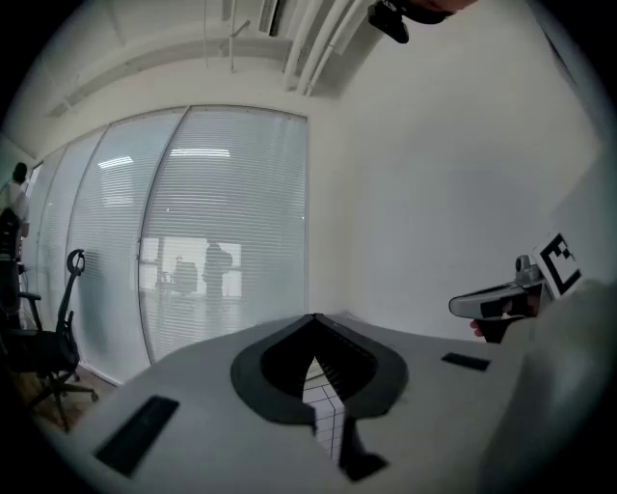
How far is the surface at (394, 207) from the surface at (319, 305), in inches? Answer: 27.6 in or so.
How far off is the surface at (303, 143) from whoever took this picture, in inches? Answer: Estimated at 39.0 in.
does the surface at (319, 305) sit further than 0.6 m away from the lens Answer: Yep
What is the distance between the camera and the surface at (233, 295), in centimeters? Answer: I'd estimate 75.2 cm.
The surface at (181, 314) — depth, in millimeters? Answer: The depth is 636 mm.
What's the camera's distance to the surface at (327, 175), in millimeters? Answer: 1017 mm, roughly.
